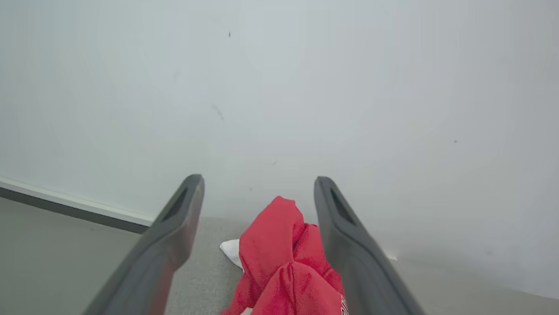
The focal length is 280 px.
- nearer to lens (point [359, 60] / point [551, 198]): Point [359, 60].
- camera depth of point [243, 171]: 63.4 cm.
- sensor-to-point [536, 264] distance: 73.8 cm.
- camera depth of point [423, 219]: 68.2 cm.
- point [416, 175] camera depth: 63.9 cm.
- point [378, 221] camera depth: 67.7 cm.
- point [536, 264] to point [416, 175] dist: 45.2 cm.
